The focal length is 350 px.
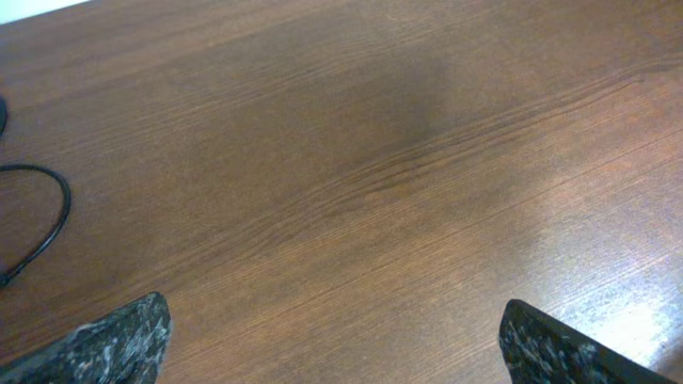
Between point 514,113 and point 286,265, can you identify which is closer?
point 286,265

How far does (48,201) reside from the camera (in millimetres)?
356

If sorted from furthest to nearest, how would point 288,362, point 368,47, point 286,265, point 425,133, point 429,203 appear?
point 368,47, point 425,133, point 429,203, point 286,265, point 288,362

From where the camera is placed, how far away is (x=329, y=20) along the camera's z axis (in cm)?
46.2

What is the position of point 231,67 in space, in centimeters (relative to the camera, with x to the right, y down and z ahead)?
(-13.8, -15.5, 42.7)

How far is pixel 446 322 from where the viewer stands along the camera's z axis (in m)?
0.32

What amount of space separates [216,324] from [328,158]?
198 millimetres

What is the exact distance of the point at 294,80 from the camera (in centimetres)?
42.2

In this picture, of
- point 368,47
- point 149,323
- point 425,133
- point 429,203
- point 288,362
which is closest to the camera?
point 149,323

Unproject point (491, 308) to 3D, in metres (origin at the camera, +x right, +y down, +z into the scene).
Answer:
(0.140, 0.109, 0.324)

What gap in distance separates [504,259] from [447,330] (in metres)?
0.09

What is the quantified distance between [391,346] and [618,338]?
0.21 metres

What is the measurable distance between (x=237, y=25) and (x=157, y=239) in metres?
0.29

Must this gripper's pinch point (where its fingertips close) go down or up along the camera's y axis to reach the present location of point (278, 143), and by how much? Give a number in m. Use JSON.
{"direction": "up", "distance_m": 0.089}

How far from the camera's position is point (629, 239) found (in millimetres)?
353

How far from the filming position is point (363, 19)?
463mm

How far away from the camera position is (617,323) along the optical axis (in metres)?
0.32

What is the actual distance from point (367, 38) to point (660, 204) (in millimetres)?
384

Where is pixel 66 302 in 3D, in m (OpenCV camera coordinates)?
(-0.256, 0.101, 0.318)

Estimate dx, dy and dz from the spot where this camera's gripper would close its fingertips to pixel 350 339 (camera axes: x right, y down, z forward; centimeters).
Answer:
(0.8, 9.9, 21.6)

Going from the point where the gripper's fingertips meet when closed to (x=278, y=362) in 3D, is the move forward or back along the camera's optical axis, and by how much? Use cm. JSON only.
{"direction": "forward", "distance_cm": 20.8}

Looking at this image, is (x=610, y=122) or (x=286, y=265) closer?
(x=286, y=265)

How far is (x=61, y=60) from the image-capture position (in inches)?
16.79

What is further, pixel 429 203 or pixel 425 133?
pixel 425 133

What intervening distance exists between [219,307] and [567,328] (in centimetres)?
30.3

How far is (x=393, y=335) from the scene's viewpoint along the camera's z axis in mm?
314

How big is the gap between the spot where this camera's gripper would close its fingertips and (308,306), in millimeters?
239
